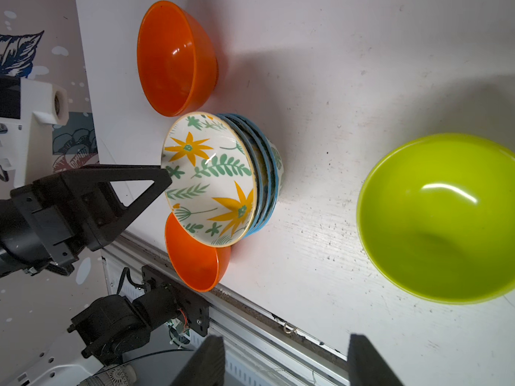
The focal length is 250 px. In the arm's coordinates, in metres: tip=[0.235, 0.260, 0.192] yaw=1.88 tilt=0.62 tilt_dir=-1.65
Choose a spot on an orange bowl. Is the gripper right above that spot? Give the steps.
Orange bowl: at (176, 50)
Where the gripper would land: (377, 237)
Error right in the image ≈ -0.262 m
Error up in the image ≈ 0.172 m
Image right, in the arm's axes = (cos(yaw), sin(yaw)) = (cos(1.88), sin(1.88)) = (-0.304, 0.953)
Image up, in the arm's axes = (-sin(yaw), cos(yaw)) = (-0.953, -0.304)
Move = error right * image right + error up * image up = -0.262 * (-0.304, 0.953) + 0.172 * (-0.953, -0.304) = (-0.084, -0.302) m
Goal = tip + move = (0.235, 0.260) + (-0.084, -0.302) = (0.151, -0.042) m
Length of the move = sqrt((-0.084)^2 + (-0.302)^2) = 0.313 m
Lined up (within 0.02 m)? 0.313 >= 0.02, so no
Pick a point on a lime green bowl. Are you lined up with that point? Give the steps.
Lime green bowl: at (454, 220)
Where the gripper would land: (377, 237)
Error right in the image ≈ 0.051 m
Error up in the image ≈ 0.014 m
Image right, in the arm's axes = (cos(yaw), sin(yaw)) = (cos(1.88), sin(1.88)) = (-0.304, 0.953)
Image up, in the arm's axes = (-sin(yaw), cos(yaw)) = (-0.953, -0.304)
Move = error right * image right + error up * image up = 0.051 * (-0.304, 0.953) + 0.014 * (-0.953, -0.304) = (-0.029, 0.044) m
Goal = tip + move = (0.235, 0.260) + (-0.029, 0.044) = (0.206, 0.304) m
Length of the move = sqrt((-0.029)^2 + 0.044^2) = 0.053 m
Lined up (within 0.02 m)? 0.053 >= 0.02, so no
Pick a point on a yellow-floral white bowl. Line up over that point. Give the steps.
Yellow-floral white bowl: at (210, 193)
Where the gripper would land: (377, 237)
Error right in the image ≈ -0.177 m
Error up in the image ≈ 0.018 m
Image right, in the arm's axes = (cos(yaw), sin(yaw)) = (cos(1.88), sin(1.88)) = (-0.304, 0.953)
Image up, in the arm's axes = (-sin(yaw), cos(yaw)) = (-0.953, -0.304)
Move = error right * image right + error up * image up = -0.177 * (-0.304, 0.953) + 0.018 * (-0.953, -0.304) = (0.037, -0.174) m
Goal = tip + move = (0.235, 0.260) + (0.037, -0.174) = (0.272, 0.086) m
Length of the move = sqrt(0.037^2 + (-0.174)^2) = 0.178 m
Already lined up (within 0.02 m)? 0.178 >= 0.02, so no
